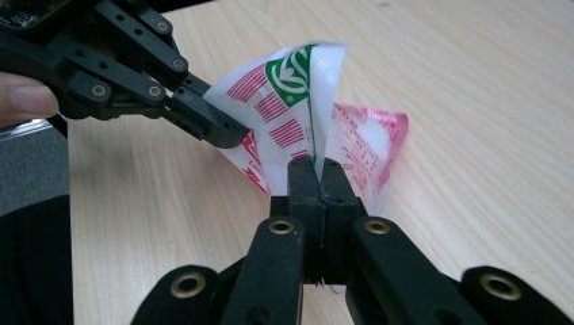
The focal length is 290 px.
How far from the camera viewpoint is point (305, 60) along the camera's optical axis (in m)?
0.093

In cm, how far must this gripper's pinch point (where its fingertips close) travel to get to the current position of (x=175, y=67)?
9.1

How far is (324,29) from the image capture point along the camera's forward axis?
34.4cm

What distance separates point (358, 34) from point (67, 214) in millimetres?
378

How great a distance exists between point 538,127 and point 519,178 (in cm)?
6.4

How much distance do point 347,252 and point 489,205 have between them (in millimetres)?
184

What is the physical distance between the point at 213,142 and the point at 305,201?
0.090 meters

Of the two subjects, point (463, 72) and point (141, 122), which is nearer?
point (141, 122)

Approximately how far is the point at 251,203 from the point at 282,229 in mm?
143

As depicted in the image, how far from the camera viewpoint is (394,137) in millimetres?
231

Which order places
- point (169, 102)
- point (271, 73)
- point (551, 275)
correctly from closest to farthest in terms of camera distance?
1. point (271, 73)
2. point (169, 102)
3. point (551, 275)

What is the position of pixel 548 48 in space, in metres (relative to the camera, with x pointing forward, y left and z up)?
(0.315, -0.283, 0.124)

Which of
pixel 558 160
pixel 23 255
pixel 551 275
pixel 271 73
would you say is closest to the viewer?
pixel 271 73

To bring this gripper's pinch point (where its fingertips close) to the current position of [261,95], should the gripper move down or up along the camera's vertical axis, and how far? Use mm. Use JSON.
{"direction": "up", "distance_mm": 35}

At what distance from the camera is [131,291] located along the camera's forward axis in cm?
18.2

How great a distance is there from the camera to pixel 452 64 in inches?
11.89

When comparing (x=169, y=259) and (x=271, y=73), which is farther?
(x=169, y=259)

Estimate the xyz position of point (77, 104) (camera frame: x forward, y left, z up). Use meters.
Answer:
(0.136, 0.097, 0.027)

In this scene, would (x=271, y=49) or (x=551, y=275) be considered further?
(x=271, y=49)

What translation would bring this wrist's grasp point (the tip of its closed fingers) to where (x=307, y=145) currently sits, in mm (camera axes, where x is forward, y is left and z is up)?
(1, 1, 15)

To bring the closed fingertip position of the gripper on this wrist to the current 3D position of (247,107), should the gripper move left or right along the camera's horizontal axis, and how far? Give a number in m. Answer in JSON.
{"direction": "left", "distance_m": 0.026}

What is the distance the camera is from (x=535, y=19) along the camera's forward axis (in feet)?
1.133

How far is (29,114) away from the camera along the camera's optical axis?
5.19 inches

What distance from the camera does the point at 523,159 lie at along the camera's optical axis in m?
0.233

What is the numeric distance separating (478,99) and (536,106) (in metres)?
0.050

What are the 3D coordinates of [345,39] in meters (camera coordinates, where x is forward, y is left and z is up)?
(0.330, -0.068, 0.139)

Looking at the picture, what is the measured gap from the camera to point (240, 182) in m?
0.225
